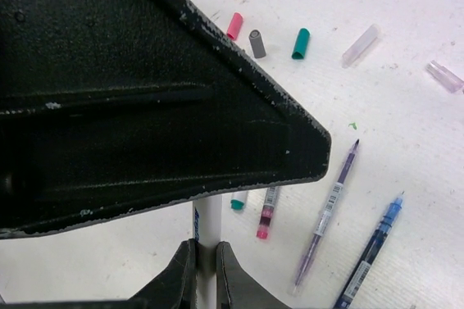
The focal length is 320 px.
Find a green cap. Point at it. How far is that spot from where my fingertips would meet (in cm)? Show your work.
Where the fingertips would meet: at (205, 236), depth ≈ 14.9 cm
Green cap: at (301, 44), depth ≈ 32.8 cm
Forward = object depth − fingertip depth = 32.8 − 14.9 = 17.9 cm
Right of the fingertips ≈ 9.7 cm
Down from the fingertips ≈ -17.5 cm
Straight-line distance = √(forward² + right² + down²) = √(17.9² + 9.7² + (-17.5)²) = 26.8 cm
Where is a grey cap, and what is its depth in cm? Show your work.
Location: (257, 44)
Opposite edges: (253, 30), (260, 57)
Apparent size = √((260 − 253)² + (57 − 30)²) = 28 px
Real size ≈ 2.9 cm
Distance = focal length × real size / apparent size = 320 × 2.9 / 28 = 33.1 cm
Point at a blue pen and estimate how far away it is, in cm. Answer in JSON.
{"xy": [369, 252], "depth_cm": 25.0}
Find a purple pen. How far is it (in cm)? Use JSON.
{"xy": [328, 211], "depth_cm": 26.9}
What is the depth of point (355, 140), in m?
0.287
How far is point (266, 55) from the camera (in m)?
0.348
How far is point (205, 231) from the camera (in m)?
0.135
